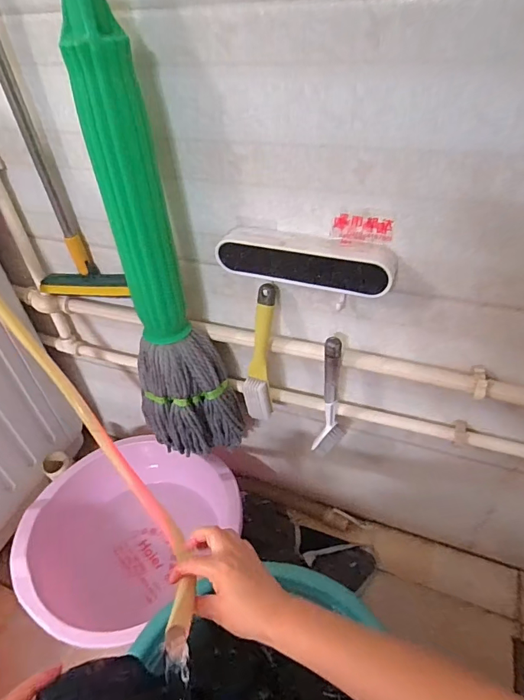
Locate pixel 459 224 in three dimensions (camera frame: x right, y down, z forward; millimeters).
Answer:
(215, -137, 465)

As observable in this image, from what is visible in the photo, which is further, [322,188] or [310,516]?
[310,516]

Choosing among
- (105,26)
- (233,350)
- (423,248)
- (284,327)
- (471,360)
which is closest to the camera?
(105,26)

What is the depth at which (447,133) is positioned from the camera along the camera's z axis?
0.418m

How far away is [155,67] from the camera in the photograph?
1.576 feet

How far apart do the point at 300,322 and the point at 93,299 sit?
15.63 inches

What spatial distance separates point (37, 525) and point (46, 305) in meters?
0.406

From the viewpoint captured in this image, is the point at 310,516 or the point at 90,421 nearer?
the point at 90,421

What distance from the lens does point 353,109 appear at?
43.8 cm

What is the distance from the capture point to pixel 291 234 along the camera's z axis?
547 mm

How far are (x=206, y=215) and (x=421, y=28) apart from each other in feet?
1.034

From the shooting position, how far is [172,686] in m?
0.578

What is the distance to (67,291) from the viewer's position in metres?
0.772

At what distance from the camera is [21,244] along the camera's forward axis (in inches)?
28.85

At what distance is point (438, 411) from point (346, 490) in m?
0.320

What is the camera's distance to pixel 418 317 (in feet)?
1.840

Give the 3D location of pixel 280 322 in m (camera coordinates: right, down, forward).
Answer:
(0.029, -0.042, 0.655)

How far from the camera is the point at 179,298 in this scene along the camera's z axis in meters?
0.603

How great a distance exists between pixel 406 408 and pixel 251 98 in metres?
0.491

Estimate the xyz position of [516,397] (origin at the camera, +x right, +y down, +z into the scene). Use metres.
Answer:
(0.352, 0.065, 0.592)

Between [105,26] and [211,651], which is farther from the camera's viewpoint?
[211,651]

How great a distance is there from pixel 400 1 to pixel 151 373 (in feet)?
1.763

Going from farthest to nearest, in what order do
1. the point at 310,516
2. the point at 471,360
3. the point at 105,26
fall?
1. the point at 310,516
2. the point at 471,360
3. the point at 105,26
